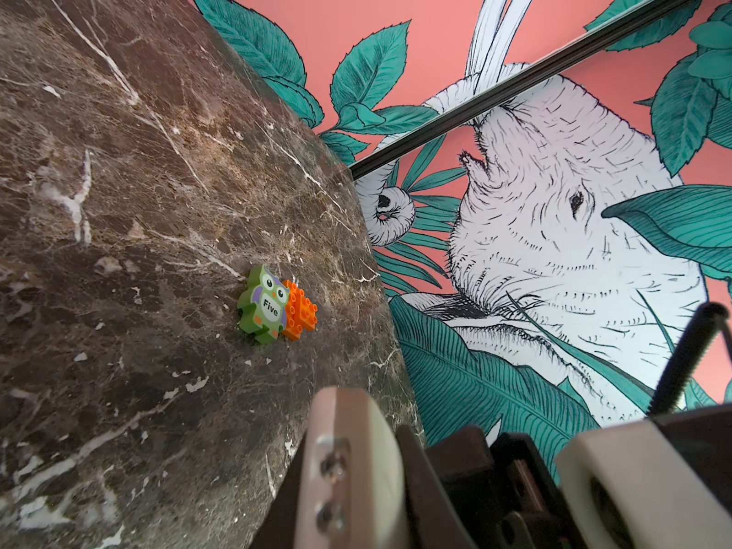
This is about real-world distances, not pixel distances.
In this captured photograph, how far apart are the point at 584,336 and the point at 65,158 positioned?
0.829 m

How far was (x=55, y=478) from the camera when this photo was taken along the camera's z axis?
0.505 feet

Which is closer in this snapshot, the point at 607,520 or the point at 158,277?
the point at 607,520

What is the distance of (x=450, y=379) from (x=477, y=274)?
24.5cm

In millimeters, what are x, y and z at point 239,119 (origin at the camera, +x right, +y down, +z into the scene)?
(-175, -201, 416)

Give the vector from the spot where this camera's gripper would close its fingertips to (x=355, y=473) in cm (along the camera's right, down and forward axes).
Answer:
(0.1, -1.3, -3.6)

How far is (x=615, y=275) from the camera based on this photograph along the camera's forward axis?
65.4 centimetres

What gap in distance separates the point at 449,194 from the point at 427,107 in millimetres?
213

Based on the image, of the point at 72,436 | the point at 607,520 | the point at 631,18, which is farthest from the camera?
the point at 631,18

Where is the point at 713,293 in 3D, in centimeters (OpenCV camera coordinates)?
(64.4, 3.1, 59.2)

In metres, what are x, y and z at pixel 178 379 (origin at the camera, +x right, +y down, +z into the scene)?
(-0.140, 0.072, 0.227)

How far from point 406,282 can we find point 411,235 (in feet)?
0.394

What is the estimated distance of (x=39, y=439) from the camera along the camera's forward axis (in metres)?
0.152

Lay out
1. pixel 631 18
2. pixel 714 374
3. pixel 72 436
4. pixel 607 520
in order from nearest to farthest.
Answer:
pixel 607 520 → pixel 72 436 → pixel 714 374 → pixel 631 18

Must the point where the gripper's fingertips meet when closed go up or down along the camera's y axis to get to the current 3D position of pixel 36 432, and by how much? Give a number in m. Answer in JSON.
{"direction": "down", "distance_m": 0.026}

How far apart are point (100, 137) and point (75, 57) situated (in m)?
0.063

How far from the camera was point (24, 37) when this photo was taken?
0.652 feet

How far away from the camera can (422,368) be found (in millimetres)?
782

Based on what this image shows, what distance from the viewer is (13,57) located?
0.189m

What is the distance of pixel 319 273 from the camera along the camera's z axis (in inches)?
19.05

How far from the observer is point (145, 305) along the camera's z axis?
0.726 feet

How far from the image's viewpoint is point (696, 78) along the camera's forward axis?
2.103 ft

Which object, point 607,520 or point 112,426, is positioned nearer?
point 607,520

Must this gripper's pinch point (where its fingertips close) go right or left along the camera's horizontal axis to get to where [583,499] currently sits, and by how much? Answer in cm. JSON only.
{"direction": "right", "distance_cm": 7.4}

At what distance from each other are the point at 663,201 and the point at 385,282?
24.04 inches

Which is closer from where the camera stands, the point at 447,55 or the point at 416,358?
the point at 447,55

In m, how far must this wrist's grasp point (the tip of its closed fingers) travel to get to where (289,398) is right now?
0.260
